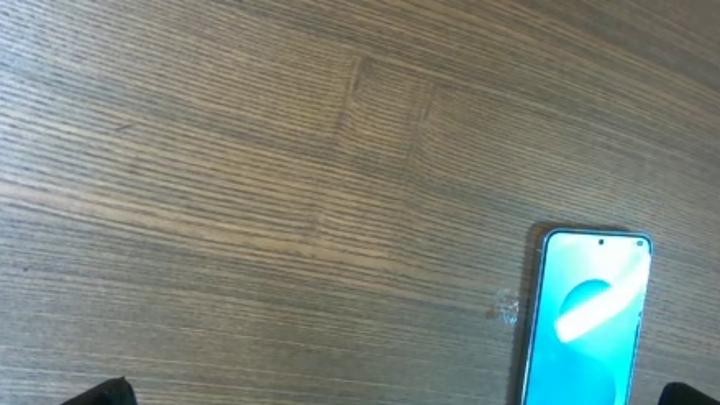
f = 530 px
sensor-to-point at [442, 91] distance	25 centimetres
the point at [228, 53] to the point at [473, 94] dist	11 centimetres
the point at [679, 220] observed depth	30 centimetres
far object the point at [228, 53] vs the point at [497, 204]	the point at [497, 204]
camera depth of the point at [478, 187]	26 centimetres
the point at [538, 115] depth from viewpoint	27 centimetres
